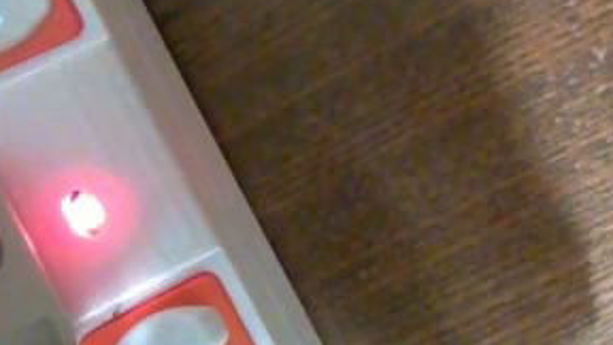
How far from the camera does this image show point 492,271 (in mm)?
116

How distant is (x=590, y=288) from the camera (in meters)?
0.112

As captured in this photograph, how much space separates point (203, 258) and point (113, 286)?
0.013m

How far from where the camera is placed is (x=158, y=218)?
105 millimetres

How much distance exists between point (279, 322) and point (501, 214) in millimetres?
40

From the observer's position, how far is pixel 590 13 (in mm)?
106

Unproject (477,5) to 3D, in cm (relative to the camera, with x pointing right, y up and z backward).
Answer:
(2.8, 2.8, -11.1)

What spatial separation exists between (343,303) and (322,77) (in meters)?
0.040

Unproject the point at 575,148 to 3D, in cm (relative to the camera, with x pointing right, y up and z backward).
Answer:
(4.5, 0.4, -11.0)

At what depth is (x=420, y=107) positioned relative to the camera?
115mm

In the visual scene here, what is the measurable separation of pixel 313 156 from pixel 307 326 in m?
0.029

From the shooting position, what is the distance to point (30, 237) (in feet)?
0.342

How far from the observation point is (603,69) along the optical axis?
10.7cm

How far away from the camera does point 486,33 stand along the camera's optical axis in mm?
111

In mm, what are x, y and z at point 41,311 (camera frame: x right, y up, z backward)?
(-31, -17, -90)

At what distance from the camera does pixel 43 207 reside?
4.10 inches

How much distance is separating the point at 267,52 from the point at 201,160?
23mm
